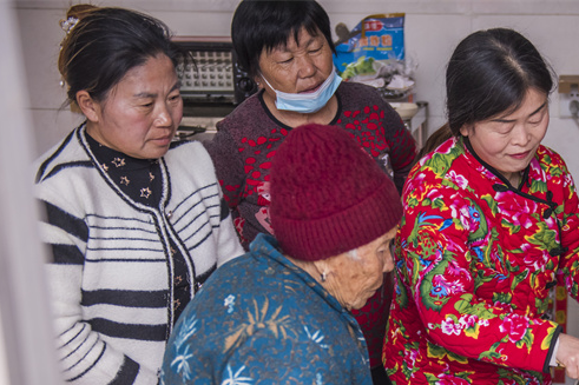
Determine whether the point at column 149, row 197 is positioned farther from the camera than the blue face mask @ column 307, row 97. nope
please estimate depth for the point at column 1, row 20
Tell me briefly. Approximately 1.44 meters.
The point at column 5, row 290 is how far from the camera? Tell me briefly. About 1.44 meters from the camera.
What's the camera's distance to the point at column 11, row 266? Tell me briefly. It's about 1.44 meters away.
